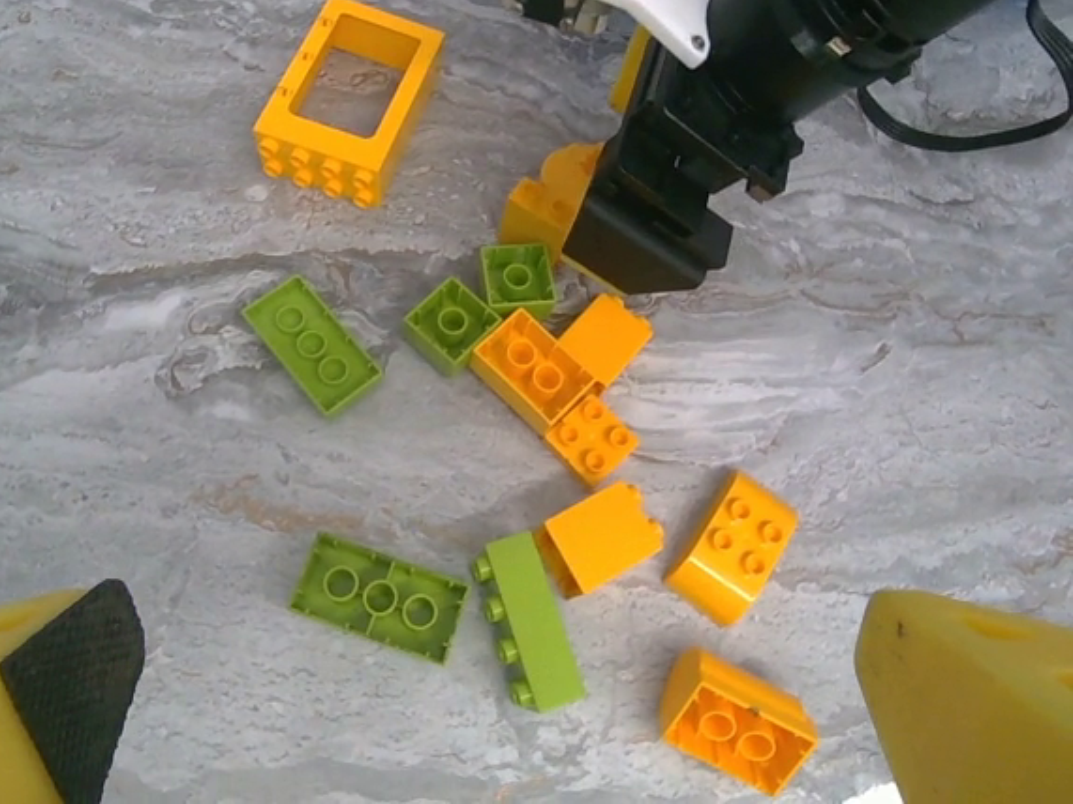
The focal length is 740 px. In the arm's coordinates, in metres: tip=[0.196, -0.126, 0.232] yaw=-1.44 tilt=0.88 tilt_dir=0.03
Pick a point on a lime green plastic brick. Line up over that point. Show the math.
Lime green plastic brick: pixel (356, 588)
Where the gripper would land: (428, 670)
Offset right in the picture: about -0.029 m
Offset up in the picture: about 0.028 m
Picture right, in the arm's axes = (cos(yaw), sin(yaw)) = (cos(-1.44), sin(-1.44)) = (0.130, -0.991)
Picture up, in the arm's axes = (-sin(yaw), cos(yaw)) = (0.991, 0.130)
Move = offset right * picture right + offset up * picture up = -0.029 * (0.130, -0.991) + 0.028 * (0.991, 0.130) = (0.024, 0.032) m
Goal = tip + move = (0.196, -0.126) + (0.024, 0.032) = (0.220, -0.094) m
Length of the move = sqrt(0.024^2 + 0.032^2) = 0.040 m
Lined up already (within 0.02 m)? 0.040 >= 0.02, so no
